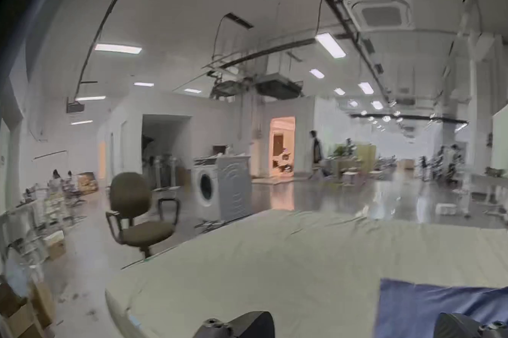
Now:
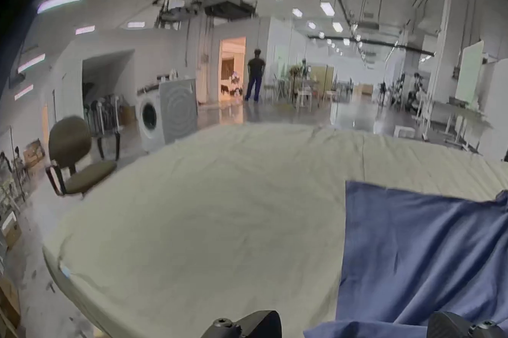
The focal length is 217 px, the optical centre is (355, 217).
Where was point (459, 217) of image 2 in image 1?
[477, 307]
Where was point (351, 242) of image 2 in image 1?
[378, 335]
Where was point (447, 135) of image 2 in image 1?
[488, 205]
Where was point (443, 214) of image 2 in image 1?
[463, 305]
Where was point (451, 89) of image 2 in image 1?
[487, 158]
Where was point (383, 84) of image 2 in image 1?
[424, 158]
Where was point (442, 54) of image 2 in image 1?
[475, 122]
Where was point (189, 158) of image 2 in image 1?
[247, 244]
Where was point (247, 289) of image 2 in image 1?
out of view
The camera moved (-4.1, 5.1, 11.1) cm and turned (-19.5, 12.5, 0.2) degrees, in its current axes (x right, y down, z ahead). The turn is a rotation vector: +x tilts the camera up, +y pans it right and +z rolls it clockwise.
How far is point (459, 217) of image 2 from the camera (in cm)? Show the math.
In image 1: (477, 307)
Lens distortion: too large to triangulate
Depth by eye ≈ 46.2 cm
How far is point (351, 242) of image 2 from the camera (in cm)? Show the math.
In image 1: (378, 335)
Lens distortion: too large to triangulate
Depth by eye ≈ 34.8 cm
